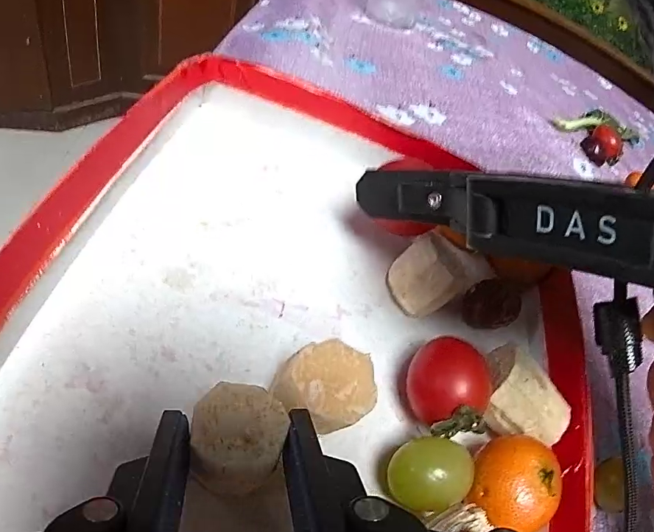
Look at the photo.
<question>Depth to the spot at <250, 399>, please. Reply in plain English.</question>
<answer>The spot at <250, 399> appears at a camera distance of 10.8 cm.</answer>
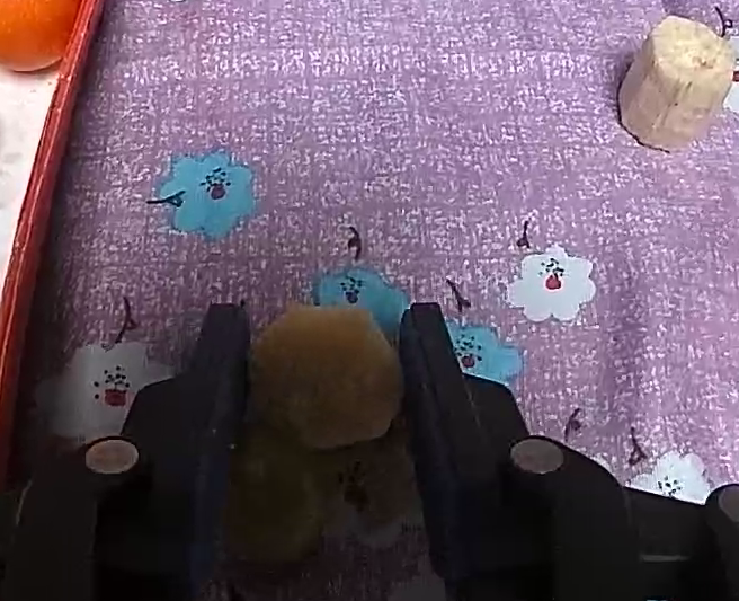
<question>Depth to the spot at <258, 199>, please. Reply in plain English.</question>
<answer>The spot at <258, 199> appears at a camera distance of 15.4 cm.</answer>
